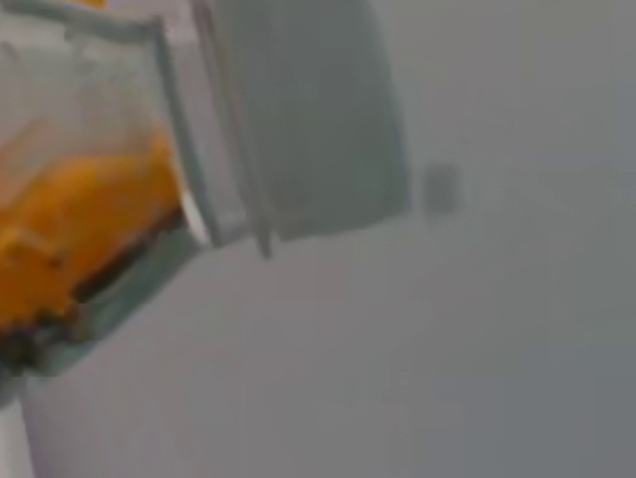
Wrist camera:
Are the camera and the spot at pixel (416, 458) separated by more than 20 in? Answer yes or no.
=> Yes
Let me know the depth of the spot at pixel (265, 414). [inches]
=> 32 in
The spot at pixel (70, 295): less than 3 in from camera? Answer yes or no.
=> No
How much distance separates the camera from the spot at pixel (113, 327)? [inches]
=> 6 in
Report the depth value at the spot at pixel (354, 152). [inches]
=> 6 in
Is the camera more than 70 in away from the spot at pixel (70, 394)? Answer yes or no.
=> No
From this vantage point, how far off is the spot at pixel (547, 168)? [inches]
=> 33 in
